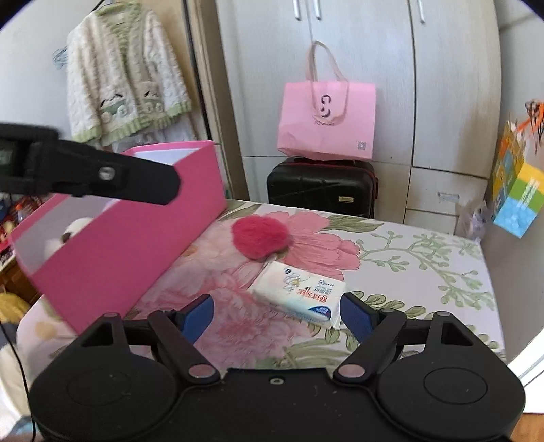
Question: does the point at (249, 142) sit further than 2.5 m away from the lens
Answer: no

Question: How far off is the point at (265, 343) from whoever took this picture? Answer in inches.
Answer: 8.0 in

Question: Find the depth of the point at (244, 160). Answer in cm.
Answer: 106.4 cm

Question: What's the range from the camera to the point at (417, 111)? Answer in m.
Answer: 0.692 m

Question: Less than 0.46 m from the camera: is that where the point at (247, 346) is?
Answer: yes

